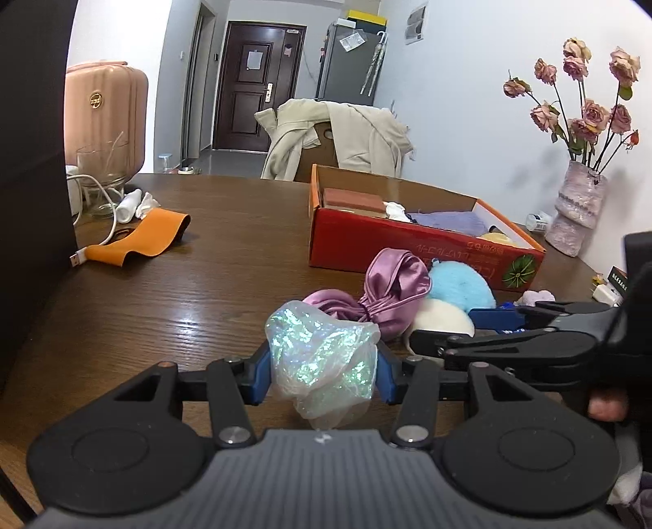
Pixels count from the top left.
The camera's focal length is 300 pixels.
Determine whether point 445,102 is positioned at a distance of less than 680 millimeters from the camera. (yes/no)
no
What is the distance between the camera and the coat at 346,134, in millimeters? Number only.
1055
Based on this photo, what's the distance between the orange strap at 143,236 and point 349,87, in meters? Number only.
2.916
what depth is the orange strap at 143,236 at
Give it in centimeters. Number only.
32.0
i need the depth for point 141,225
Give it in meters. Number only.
0.331
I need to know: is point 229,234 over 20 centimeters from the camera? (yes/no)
yes
